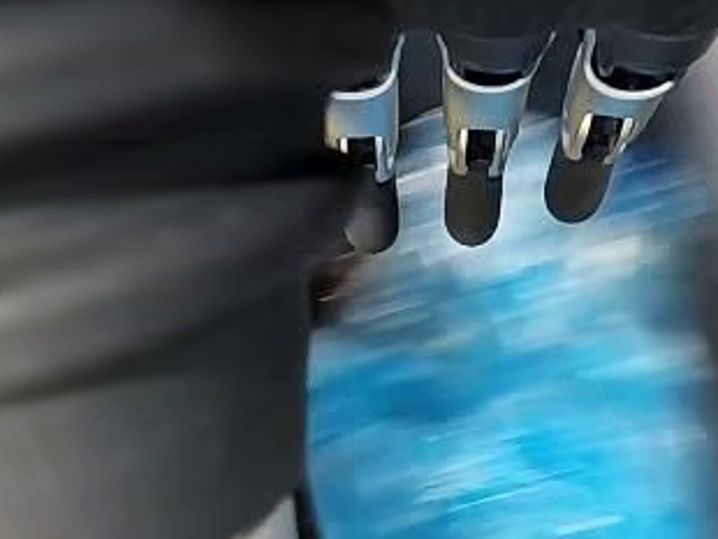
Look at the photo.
**Can you tell how far the point at (587, 89) is from the camera? Answer in a sentence.**
From where the picture was taken, the point at (587, 89) is about 126 mm away.

**what is distance between the point at (54, 232) and the point at (383, 45)
Answer in a sentence.**
The distance separating the point at (54, 232) and the point at (383, 45) is roughly 31 mm.

**The point at (283, 77) is how far from the camera? Answer in a sentence.**
The distance between the lens and the point at (283, 77) is 54 mm.

**What's the range from the camera to the point at (54, 232)? Answer in a sentence.**
The distance from the camera to the point at (54, 232) comes out to 50 mm.

**What's the depth to the point at (327, 202)? Answer in a sentence.**
From the lens, the point at (327, 202) is about 61 mm away.

**the depth at the point at (406, 26)? Answer in a sentence.**
The point at (406, 26) has a depth from the camera of 79 mm.

